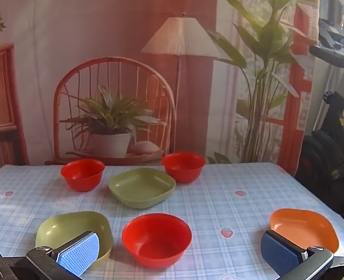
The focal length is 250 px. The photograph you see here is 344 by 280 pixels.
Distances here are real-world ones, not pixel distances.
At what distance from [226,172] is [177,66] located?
1.220ft

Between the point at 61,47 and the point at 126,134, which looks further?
the point at 126,134

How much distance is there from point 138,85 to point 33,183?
0.45 m

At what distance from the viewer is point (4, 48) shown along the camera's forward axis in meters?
0.70

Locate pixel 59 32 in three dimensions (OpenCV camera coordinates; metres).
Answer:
(-0.368, -0.364, 0.716)

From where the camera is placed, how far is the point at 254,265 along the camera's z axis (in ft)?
1.31

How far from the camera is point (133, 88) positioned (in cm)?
81.1

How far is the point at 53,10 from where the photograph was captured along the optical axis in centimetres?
68.7

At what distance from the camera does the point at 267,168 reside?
2.563 feet

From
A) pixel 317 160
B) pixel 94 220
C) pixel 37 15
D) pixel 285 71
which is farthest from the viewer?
pixel 317 160

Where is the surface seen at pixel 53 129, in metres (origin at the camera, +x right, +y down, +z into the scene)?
(-0.423, -0.048, 0.834)

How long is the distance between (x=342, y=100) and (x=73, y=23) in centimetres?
100.9

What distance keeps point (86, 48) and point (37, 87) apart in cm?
21.7

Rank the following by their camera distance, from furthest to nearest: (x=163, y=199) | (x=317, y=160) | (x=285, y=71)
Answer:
(x=317, y=160)
(x=285, y=71)
(x=163, y=199)

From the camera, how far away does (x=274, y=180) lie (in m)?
0.70

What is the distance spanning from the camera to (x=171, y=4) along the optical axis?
72.0cm

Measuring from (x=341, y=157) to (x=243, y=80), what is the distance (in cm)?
48.5

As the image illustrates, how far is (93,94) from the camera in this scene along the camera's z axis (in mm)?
803

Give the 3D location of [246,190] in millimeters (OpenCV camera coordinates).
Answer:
(201, 133, 652)

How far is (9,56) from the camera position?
711 millimetres

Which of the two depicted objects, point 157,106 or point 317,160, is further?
point 317,160

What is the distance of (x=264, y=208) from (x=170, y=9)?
2.126 ft
